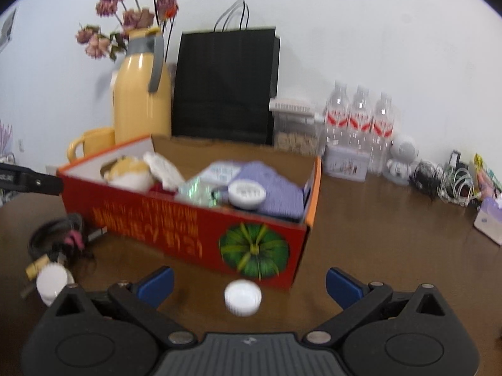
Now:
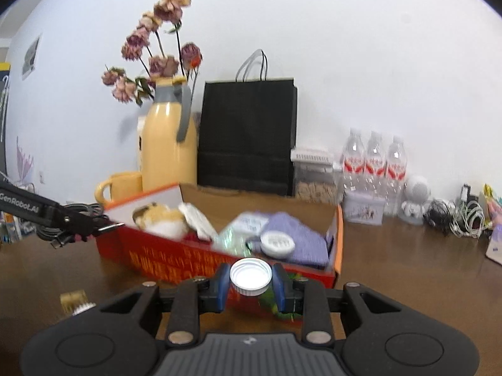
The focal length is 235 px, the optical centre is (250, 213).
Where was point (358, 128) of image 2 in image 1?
[343, 82]
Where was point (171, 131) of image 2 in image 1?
[143, 82]
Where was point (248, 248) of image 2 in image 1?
[213, 198]
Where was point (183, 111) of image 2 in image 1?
[155, 61]
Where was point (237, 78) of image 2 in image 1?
[215, 28]
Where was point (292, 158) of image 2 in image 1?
[271, 108]
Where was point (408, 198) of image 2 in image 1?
[394, 156]
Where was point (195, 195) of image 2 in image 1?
[167, 145]
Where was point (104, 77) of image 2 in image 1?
[78, 36]
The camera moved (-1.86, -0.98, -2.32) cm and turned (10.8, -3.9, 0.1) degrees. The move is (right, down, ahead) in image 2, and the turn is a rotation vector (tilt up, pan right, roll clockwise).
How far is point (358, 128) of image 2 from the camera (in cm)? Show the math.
Same point in image 1: (343, 82)
Lens distortion: too large to triangulate
Depth by eye: about 58.2 cm
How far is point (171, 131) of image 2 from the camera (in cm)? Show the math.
Same point in image 1: (143, 82)
Lens distortion: too large to triangulate
Depth by eye: about 47.6 cm
